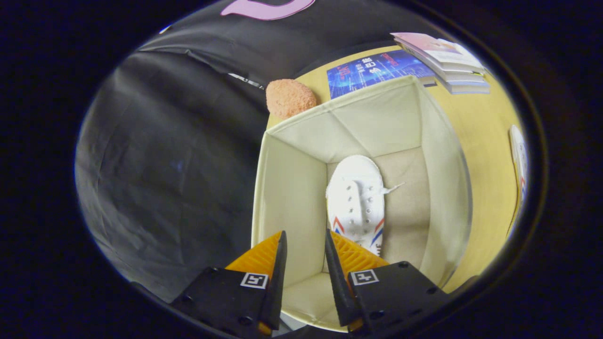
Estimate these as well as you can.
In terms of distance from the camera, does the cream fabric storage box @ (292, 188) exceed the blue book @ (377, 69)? No
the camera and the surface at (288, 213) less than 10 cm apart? No
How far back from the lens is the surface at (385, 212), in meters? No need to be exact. 0.21 m
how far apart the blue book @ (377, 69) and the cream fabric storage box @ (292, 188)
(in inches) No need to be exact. 14 in
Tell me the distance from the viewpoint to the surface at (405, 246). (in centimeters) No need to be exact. 18 cm
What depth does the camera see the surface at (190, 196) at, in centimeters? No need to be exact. 44 cm
